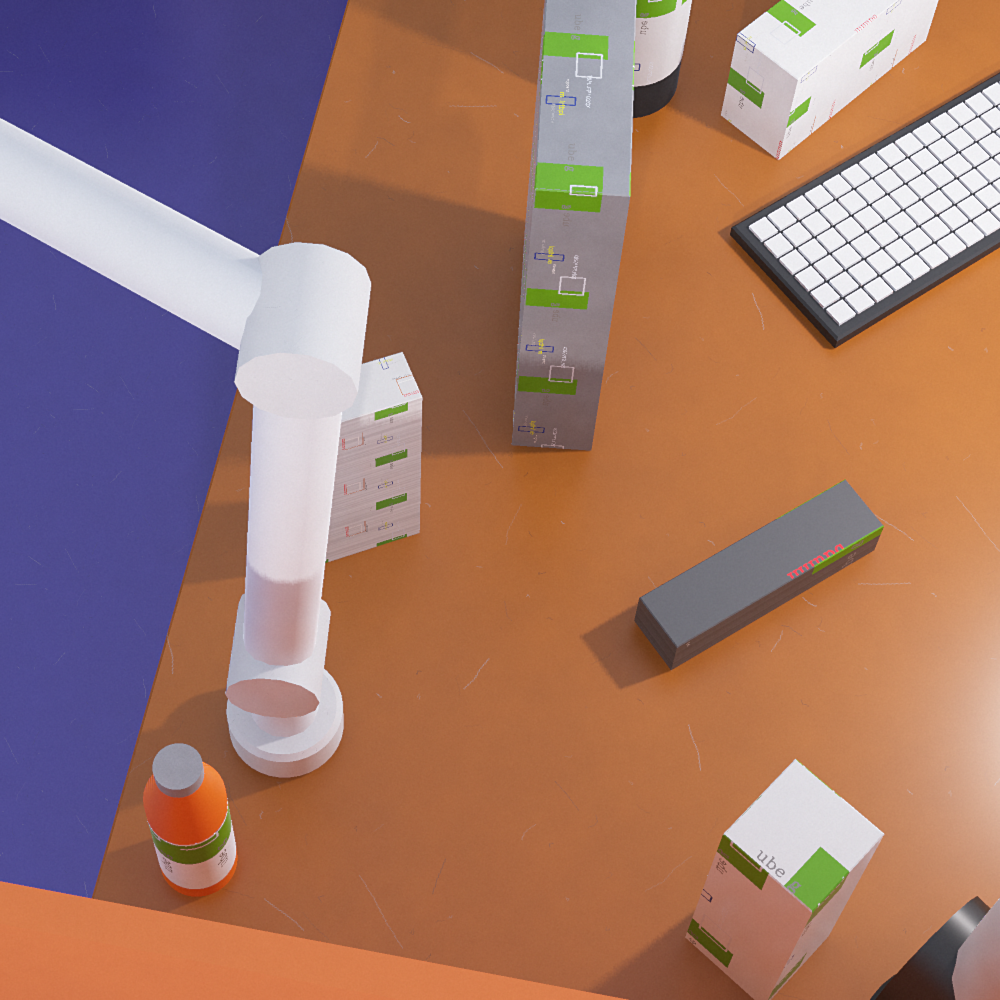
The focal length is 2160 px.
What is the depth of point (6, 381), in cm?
256.8
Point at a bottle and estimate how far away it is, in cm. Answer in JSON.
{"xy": [190, 822], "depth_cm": 132.7}
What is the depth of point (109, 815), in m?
2.306
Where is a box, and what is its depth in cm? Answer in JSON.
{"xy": [574, 218], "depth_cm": 136.6}
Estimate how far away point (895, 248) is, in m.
1.695
